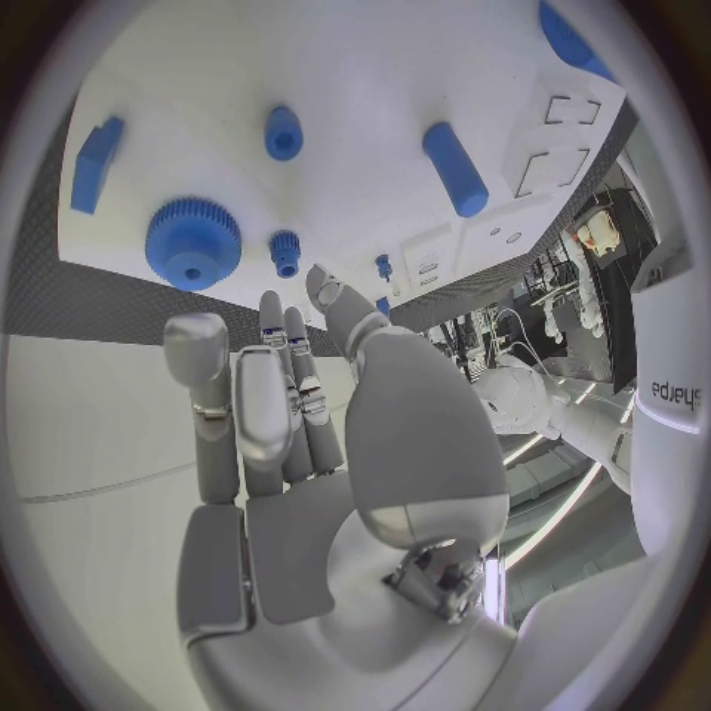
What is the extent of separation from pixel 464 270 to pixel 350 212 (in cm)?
22.3

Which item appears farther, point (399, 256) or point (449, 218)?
point (399, 256)

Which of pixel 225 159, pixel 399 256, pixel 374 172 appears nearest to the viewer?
pixel 225 159

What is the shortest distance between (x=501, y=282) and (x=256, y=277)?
520 millimetres

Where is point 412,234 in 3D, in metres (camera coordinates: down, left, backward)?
(-0.090, -0.059, -0.168)

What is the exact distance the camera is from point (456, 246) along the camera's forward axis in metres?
0.19

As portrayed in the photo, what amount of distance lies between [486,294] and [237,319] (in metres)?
0.56

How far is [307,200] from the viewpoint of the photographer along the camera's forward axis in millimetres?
106

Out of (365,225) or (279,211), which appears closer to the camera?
(279,211)

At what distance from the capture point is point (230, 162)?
0.07m

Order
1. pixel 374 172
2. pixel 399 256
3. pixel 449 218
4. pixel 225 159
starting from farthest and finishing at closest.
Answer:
pixel 399 256 > pixel 449 218 > pixel 374 172 > pixel 225 159

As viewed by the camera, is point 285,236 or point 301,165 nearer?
point 301,165

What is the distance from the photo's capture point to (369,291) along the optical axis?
26.2 cm

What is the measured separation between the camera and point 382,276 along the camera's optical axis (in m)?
0.20

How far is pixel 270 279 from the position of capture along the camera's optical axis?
17.1 cm

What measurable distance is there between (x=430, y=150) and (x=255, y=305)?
0.20 metres

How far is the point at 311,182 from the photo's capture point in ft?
0.31

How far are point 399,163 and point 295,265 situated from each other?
0.290 feet

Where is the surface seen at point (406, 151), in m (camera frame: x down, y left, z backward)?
(-0.083, -0.029, -0.079)

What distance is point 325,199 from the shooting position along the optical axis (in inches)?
4.27

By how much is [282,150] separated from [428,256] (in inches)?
7.24

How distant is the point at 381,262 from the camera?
0.19 meters

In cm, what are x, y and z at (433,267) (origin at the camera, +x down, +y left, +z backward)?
(-8.7, -10.3, -22.4)
